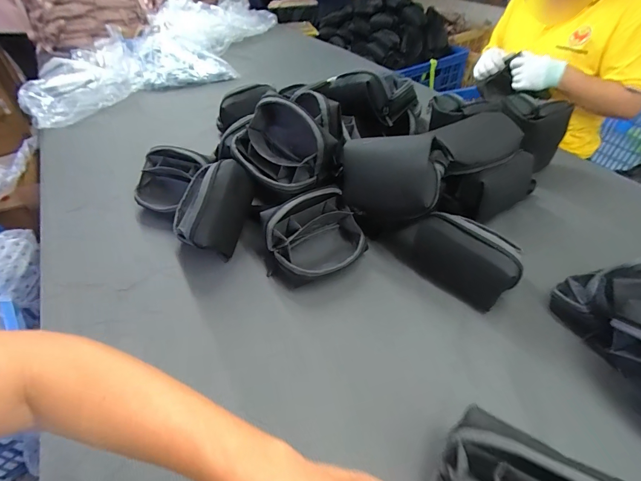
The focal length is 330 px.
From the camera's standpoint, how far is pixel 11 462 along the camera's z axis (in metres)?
1.064

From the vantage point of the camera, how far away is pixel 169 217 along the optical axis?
722 mm

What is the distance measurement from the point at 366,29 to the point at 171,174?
6.823 ft

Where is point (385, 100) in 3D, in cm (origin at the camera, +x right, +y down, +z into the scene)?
(14.1, -30.7, 73.2)

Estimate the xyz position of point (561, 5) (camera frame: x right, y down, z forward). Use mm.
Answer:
(671, -653, 930)

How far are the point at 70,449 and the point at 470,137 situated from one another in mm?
803

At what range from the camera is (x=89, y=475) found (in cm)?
40.2

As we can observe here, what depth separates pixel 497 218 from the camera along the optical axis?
720 mm

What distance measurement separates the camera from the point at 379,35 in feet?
7.116

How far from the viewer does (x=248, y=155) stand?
62.4 cm

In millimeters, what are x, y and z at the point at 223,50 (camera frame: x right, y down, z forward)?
(-525, -1031, 1817)

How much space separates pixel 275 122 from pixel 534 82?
0.798m

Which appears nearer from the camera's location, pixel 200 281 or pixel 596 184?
pixel 200 281

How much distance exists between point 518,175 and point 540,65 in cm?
47.8

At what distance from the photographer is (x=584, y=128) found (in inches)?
41.73

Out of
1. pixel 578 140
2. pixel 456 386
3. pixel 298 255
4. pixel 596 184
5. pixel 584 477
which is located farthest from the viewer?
pixel 578 140

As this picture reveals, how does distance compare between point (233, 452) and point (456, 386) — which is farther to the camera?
point (456, 386)

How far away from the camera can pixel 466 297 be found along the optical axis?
558 millimetres

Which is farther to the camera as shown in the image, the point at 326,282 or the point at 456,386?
the point at 326,282

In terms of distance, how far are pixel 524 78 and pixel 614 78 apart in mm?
226

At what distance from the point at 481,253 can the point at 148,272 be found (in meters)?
0.602

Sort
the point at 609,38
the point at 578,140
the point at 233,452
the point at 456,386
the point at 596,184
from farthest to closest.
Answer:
1. the point at 578,140
2. the point at 609,38
3. the point at 596,184
4. the point at 456,386
5. the point at 233,452

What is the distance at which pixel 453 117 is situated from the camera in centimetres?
70.2
